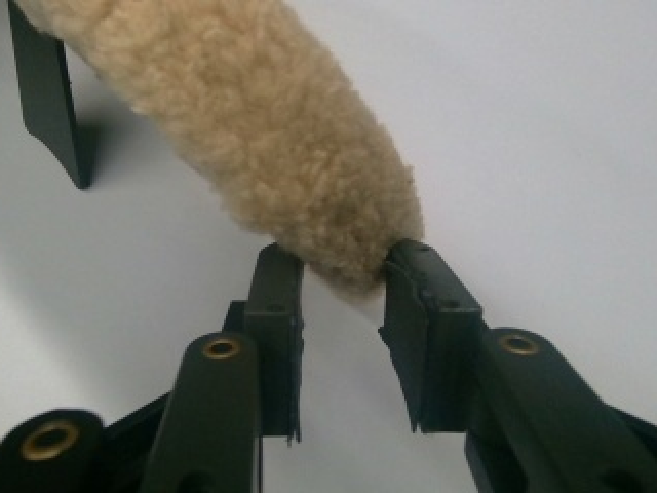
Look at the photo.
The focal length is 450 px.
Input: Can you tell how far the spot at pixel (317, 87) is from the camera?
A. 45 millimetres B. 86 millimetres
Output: B. 86 millimetres
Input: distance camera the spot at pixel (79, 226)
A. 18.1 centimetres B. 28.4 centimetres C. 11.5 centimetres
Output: A. 18.1 centimetres
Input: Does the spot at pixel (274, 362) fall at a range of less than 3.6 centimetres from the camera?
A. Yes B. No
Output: B. No
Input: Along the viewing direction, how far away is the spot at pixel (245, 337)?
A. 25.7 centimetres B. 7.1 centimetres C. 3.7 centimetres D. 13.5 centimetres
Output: B. 7.1 centimetres
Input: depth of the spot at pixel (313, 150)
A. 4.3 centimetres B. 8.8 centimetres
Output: B. 8.8 centimetres
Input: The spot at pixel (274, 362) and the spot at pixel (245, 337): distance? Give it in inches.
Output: 0.3 inches
